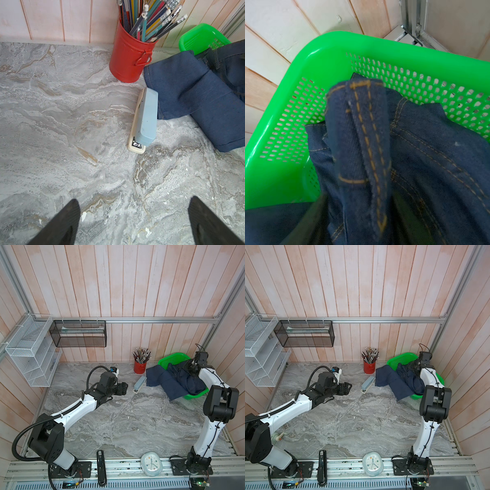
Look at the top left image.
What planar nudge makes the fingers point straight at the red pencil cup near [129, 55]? You point straight at the red pencil cup near [129, 55] after moving 1.1 centimetres to the left and 8.0 centimetres up.
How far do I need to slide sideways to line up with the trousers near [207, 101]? The horizontal offset in the image from the tool tip to the trousers near [207, 101] is 17.2 centimetres to the right.
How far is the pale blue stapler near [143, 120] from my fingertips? The distance from the fingertips to the pale blue stapler near [143, 120] is 18.0 centimetres.
